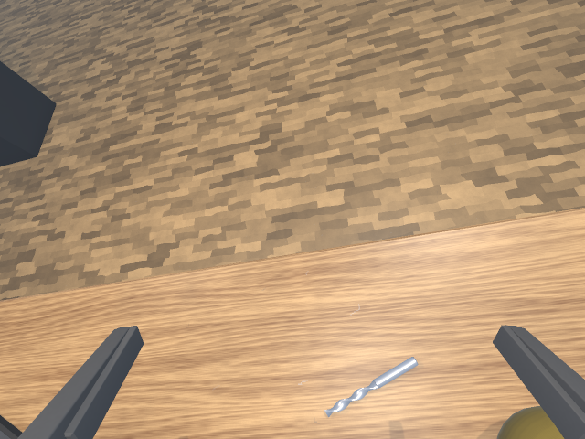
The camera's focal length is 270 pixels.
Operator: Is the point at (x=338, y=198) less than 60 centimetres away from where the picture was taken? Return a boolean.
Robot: false
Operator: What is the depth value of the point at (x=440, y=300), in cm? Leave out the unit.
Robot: 17.3
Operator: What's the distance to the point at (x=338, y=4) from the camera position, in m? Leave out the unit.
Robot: 1.499
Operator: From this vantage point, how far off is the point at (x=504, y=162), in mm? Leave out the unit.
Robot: 949
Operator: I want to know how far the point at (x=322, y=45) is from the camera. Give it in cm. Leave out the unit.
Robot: 139.9
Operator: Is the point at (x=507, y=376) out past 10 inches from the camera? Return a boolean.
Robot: false
